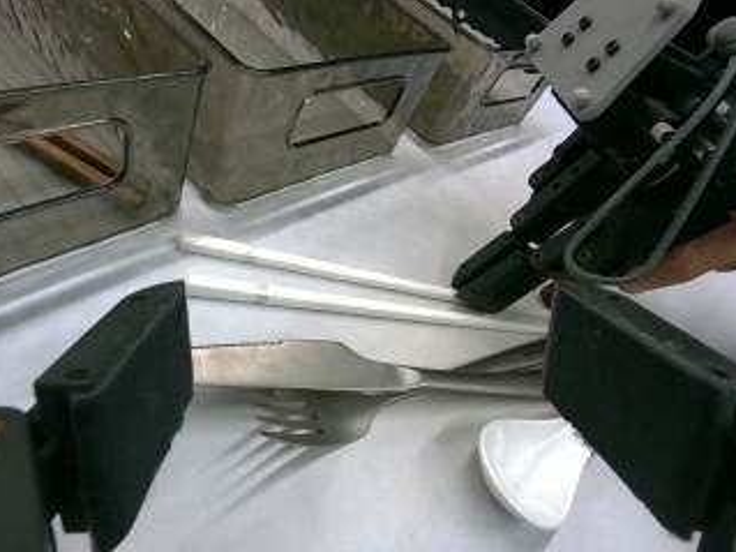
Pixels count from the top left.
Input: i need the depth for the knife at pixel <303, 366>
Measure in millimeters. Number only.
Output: 186
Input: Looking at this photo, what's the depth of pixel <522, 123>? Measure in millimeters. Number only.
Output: 460
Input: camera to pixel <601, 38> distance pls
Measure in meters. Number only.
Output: 0.178
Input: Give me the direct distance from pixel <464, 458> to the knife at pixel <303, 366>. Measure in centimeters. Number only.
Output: 8.0
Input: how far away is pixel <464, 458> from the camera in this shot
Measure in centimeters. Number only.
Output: 20.9
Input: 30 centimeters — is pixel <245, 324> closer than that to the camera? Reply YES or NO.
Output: YES.
